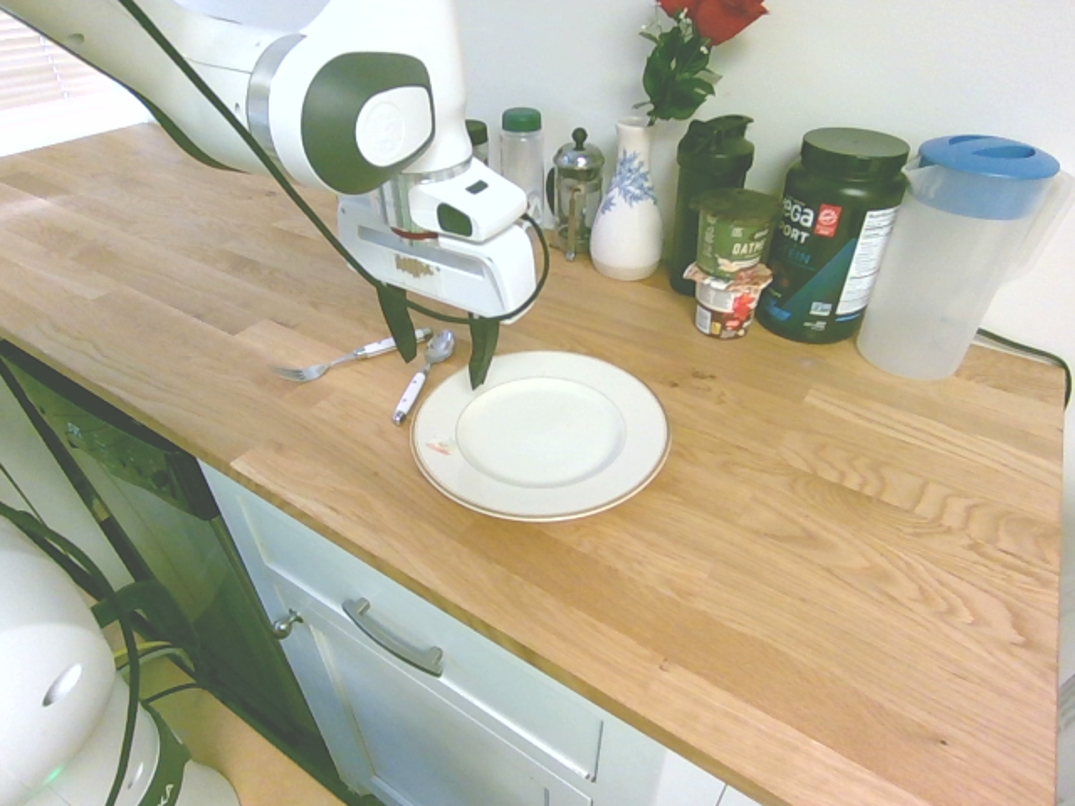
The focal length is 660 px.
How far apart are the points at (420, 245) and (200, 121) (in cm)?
18.8
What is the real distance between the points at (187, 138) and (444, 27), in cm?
19.1
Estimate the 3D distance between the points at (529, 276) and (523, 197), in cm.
6.3
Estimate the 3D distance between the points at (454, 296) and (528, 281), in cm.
7.0
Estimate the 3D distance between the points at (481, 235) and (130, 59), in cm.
23.9
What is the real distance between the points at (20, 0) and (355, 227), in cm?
29.1
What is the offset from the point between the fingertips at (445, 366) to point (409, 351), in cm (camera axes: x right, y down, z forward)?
-3.8, -1.6, 0.4
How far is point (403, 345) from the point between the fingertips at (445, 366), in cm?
4.8
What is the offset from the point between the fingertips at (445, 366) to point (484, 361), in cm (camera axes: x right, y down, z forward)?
4.2, -0.2, -4.3
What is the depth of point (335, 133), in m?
0.397
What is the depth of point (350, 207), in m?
0.586
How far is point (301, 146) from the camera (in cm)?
40.4
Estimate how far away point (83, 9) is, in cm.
35.5
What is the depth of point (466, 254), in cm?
54.7
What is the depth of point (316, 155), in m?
0.403
